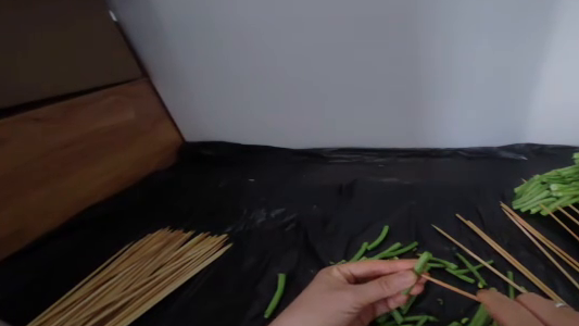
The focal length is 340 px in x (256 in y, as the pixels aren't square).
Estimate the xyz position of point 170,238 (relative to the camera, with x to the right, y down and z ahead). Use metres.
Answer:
(-0.140, 0.129, 0.495)

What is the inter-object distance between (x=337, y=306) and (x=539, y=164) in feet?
1.681

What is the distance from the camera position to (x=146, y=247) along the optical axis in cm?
48.1

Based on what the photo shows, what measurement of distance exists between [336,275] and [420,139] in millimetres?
452

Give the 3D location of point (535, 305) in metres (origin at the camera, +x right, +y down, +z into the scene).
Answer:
(0.164, 0.129, 0.185)

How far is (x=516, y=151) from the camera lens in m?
0.554

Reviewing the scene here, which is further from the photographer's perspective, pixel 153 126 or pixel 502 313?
pixel 153 126

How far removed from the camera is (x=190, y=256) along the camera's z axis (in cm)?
45.5

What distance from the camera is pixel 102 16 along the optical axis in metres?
0.628

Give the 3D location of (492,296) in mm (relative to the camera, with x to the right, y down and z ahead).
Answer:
(148, 133, 213)

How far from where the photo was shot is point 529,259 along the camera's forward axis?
1.039ft

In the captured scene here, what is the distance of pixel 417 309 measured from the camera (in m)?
0.300

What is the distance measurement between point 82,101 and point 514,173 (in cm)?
66.5

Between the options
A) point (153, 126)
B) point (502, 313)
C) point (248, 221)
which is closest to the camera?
point (502, 313)

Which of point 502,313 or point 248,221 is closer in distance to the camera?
point 502,313

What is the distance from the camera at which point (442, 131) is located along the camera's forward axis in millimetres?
611

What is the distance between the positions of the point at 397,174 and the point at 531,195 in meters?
0.225

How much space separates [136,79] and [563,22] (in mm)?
683

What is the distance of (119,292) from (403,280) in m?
0.301

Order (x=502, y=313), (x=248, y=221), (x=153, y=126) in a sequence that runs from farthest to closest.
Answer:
(x=153, y=126)
(x=248, y=221)
(x=502, y=313)

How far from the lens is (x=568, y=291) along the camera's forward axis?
266 mm

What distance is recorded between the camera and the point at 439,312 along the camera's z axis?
287 millimetres
